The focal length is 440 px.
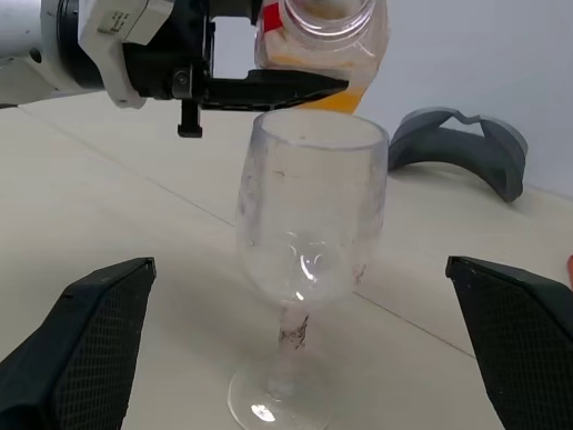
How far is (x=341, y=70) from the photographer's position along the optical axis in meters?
0.22

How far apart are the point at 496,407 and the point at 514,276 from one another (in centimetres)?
2.5

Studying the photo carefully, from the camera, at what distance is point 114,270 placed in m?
0.09

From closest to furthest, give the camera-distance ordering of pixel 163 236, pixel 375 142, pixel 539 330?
pixel 539 330
pixel 375 142
pixel 163 236

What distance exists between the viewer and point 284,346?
0.24 metres

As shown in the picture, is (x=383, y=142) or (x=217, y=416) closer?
(x=383, y=142)

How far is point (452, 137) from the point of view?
56.3 cm

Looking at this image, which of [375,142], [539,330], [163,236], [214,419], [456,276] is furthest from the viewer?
[163,236]

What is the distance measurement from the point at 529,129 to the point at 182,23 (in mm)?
533

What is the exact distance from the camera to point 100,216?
0.41m

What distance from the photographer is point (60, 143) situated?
55.3 cm

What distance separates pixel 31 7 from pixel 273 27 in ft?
0.37

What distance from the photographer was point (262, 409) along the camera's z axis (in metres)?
0.25

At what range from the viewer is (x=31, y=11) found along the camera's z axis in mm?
194

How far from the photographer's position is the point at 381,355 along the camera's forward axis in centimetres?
30.5

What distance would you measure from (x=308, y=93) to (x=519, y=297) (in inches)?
6.46

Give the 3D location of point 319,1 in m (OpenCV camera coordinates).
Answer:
(0.014, -0.093, 0.193)

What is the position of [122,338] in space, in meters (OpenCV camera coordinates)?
(-0.030, 0.023, 0.078)

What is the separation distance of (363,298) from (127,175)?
305 mm

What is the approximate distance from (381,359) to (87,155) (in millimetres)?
427

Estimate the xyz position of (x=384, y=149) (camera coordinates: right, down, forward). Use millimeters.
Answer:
(41, -27, 186)

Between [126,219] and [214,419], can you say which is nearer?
[214,419]

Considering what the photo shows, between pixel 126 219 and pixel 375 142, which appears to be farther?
pixel 126 219
